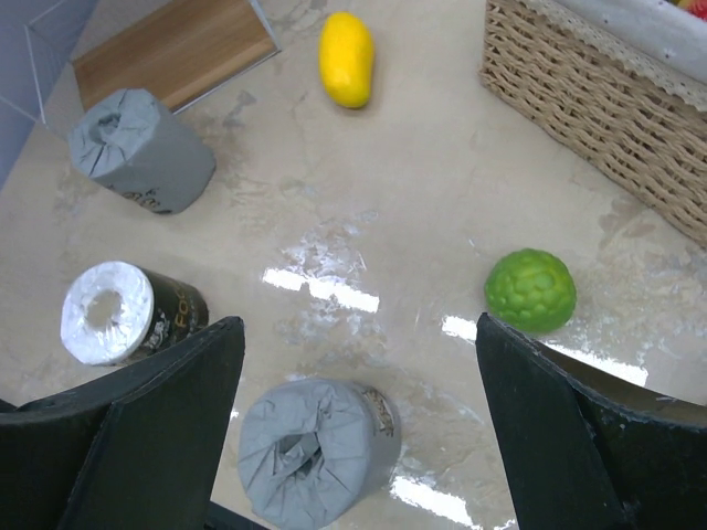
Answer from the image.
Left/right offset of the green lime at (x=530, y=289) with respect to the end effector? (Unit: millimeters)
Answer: right: 137
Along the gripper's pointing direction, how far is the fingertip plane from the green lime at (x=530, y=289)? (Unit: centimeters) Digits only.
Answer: 13.0
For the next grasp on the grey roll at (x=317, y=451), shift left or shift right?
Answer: left
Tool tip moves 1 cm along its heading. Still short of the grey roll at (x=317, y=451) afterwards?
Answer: Yep
